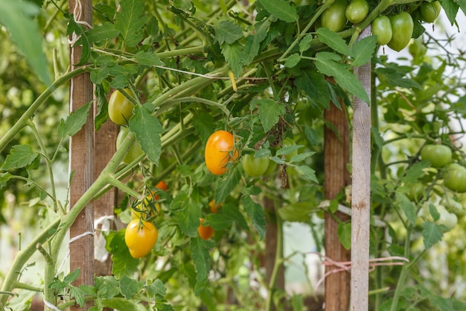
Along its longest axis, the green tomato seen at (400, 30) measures 0.05 m.
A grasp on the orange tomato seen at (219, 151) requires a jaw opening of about 0.05 m.
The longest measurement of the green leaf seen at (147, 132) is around 0.08 m.
